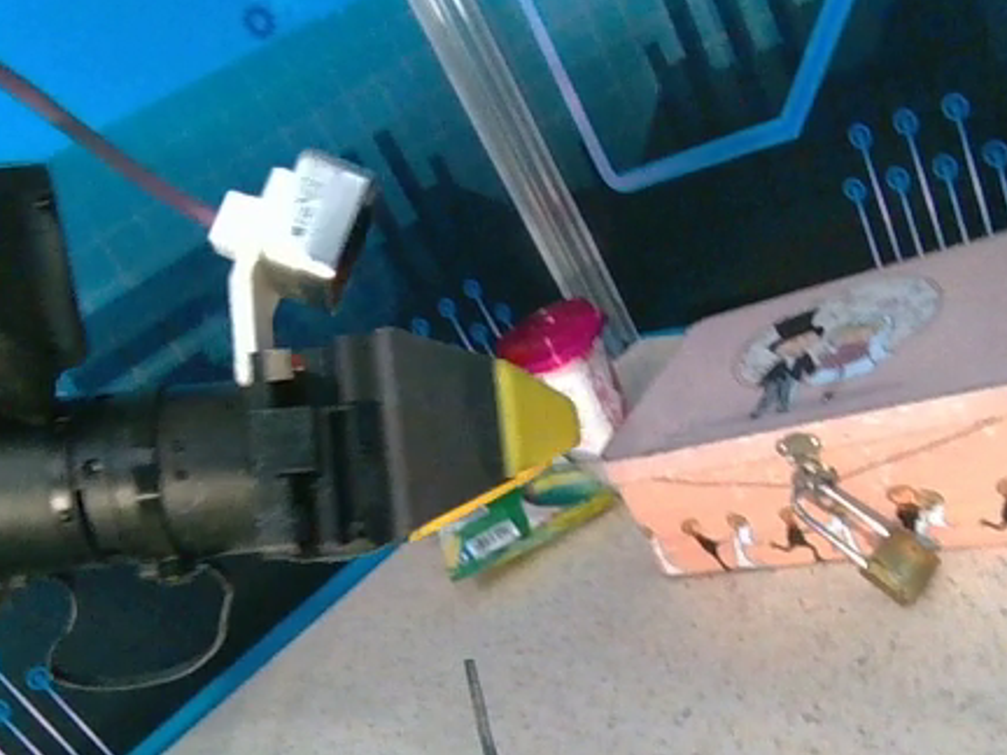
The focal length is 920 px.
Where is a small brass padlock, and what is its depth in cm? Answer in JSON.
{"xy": [903, 560], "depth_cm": 42.9}
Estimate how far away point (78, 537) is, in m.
0.272
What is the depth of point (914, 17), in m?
0.603
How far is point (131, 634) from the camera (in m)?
0.746
